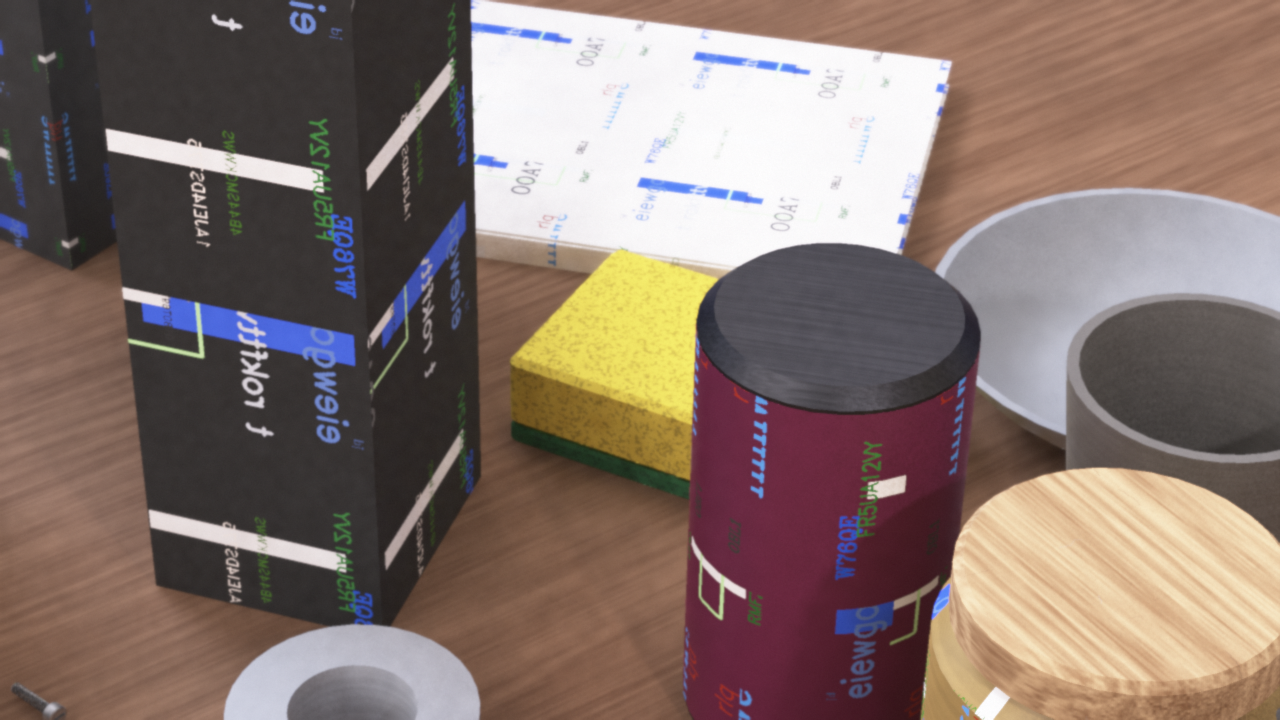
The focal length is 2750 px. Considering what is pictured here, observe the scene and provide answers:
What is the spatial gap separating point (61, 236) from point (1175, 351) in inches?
13.97

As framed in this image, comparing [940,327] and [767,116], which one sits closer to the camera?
[940,327]

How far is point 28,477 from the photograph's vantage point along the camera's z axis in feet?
2.541

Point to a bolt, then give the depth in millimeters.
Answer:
(39,703), 694 millimeters

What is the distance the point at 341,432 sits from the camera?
684 mm

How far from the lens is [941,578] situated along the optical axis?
0.657 metres

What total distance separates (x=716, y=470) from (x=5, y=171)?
0.313 m

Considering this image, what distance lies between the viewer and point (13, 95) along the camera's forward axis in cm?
83.0

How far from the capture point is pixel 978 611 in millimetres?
555

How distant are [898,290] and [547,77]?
12.70 inches

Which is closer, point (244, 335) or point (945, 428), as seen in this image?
point (945, 428)

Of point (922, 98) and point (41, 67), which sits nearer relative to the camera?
point (41, 67)

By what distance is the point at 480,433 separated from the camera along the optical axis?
79.5 centimetres

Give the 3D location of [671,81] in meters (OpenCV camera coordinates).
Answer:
(0.011, -0.095, 0.939)

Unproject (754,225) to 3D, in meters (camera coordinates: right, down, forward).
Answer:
(0.036, -0.042, 0.867)

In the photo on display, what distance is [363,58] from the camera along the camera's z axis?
624 mm

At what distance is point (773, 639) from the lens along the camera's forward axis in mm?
653

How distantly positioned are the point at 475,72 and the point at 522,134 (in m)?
0.044
